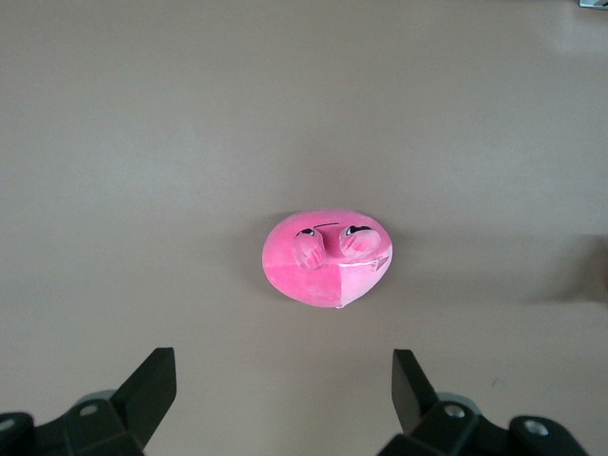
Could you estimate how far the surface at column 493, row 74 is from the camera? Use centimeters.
60.2 centimeters
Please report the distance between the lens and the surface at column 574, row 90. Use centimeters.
61.0 centimeters
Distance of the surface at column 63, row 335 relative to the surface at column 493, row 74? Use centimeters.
84.4 centimeters
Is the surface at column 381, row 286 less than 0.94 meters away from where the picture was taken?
Yes
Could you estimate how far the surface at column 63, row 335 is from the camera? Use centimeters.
62.1 centimeters
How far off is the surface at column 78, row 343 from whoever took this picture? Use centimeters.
62.3 centimeters
